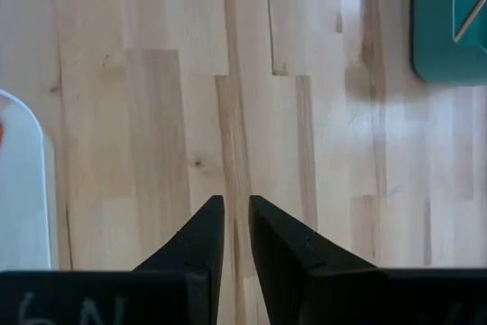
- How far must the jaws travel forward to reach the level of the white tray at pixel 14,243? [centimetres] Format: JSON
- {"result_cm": 7.0}
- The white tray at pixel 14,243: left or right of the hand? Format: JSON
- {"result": "left"}
